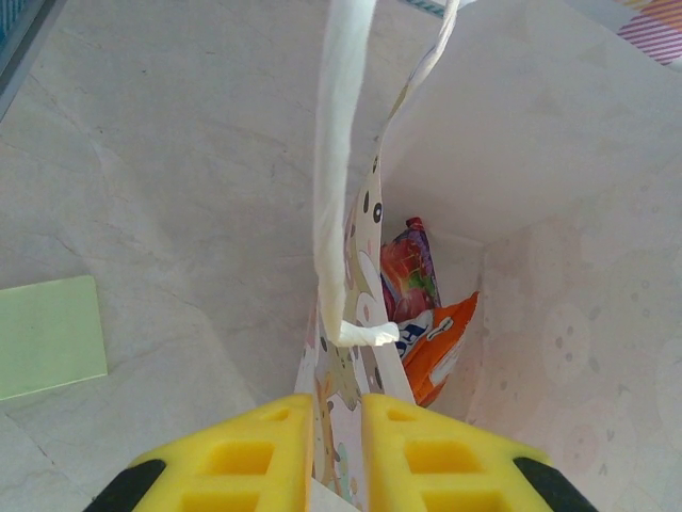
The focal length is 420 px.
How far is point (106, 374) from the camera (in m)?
0.313
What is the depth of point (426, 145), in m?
0.249
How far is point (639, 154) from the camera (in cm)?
20.1
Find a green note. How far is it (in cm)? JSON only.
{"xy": [50, 328], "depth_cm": 30.7}
